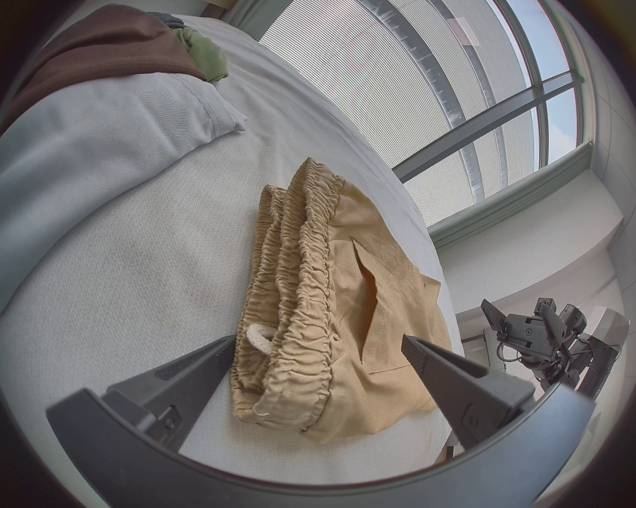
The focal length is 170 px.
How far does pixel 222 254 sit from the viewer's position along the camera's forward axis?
0.098m

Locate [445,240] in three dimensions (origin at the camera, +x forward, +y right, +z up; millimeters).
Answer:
(1606, 1390, 154)

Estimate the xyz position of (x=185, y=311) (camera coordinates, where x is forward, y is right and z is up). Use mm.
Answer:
(71, -67, -28)

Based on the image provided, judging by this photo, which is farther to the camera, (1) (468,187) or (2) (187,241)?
(1) (468,187)

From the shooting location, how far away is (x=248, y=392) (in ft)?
0.216

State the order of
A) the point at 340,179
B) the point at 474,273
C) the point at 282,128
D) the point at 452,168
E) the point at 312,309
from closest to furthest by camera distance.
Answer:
the point at 312,309 → the point at 340,179 → the point at 282,128 → the point at 452,168 → the point at 474,273

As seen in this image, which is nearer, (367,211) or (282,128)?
(367,211)

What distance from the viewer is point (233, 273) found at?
9.8 cm

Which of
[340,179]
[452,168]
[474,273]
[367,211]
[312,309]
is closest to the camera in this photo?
[312,309]

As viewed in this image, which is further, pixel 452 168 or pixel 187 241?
pixel 452 168

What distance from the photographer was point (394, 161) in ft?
3.993

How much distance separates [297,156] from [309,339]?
21.1 cm

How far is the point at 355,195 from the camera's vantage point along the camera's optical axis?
0.456 feet

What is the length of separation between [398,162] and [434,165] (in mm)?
292

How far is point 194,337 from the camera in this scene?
6.9 cm

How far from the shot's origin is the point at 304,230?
0.296 ft

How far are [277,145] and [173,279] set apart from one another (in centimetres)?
18.2

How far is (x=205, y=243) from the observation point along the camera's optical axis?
92 mm

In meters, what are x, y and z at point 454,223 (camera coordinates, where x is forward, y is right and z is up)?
(1.411, 1.347, 0.317)

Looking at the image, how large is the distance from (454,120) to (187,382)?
5.579 ft

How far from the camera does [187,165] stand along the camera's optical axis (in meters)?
0.097

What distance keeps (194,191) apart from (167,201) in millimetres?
20

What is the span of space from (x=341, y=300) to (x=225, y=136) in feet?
0.586
